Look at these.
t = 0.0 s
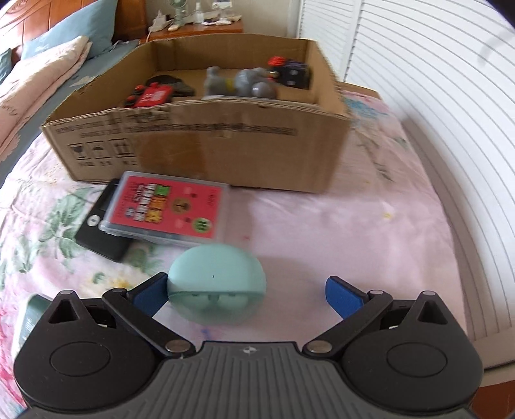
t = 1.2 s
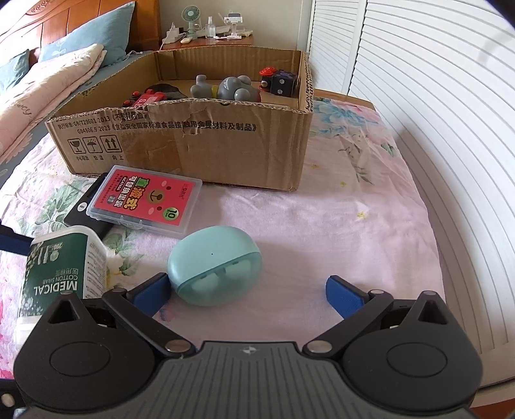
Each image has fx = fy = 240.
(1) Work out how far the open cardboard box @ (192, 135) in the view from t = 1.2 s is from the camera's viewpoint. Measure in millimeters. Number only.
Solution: 163
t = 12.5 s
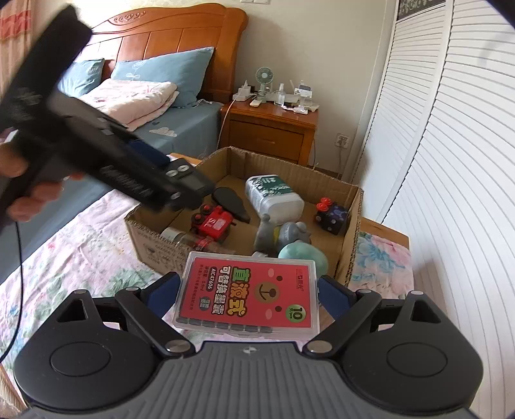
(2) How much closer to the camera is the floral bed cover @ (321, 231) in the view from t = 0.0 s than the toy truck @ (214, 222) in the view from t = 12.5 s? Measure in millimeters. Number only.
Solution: 133
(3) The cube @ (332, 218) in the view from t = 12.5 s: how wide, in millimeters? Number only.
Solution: 52
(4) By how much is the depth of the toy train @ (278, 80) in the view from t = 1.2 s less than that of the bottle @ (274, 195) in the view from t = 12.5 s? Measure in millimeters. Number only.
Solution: 65
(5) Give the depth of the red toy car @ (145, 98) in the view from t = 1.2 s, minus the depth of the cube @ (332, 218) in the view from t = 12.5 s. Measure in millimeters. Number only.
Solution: -115
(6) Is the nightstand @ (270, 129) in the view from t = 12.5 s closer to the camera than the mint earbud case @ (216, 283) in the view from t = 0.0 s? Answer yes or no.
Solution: no
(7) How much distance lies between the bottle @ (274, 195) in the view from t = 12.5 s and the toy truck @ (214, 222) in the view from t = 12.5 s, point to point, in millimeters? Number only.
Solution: 96
